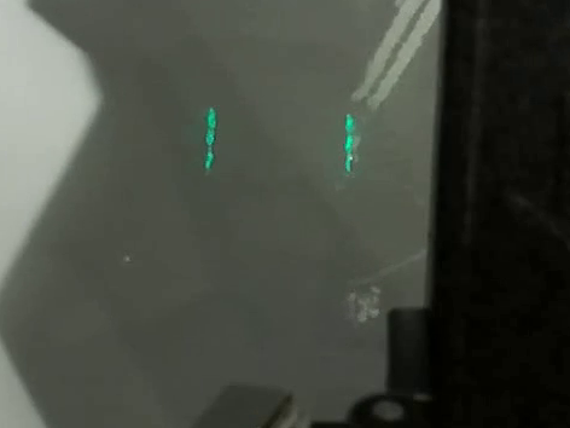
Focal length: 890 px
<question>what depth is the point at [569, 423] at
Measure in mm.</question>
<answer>Approximately 149 millimeters.</answer>
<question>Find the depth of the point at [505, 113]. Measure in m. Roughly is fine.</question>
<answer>That's 0.14 meters.</answer>
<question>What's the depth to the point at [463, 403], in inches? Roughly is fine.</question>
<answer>The point at [463, 403] sits about 6 inches away.</answer>
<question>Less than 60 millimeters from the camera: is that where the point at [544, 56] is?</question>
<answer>no</answer>
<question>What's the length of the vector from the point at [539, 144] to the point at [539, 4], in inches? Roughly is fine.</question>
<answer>Approximately 1 inch.</answer>
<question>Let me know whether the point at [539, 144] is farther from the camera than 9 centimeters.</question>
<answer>yes</answer>
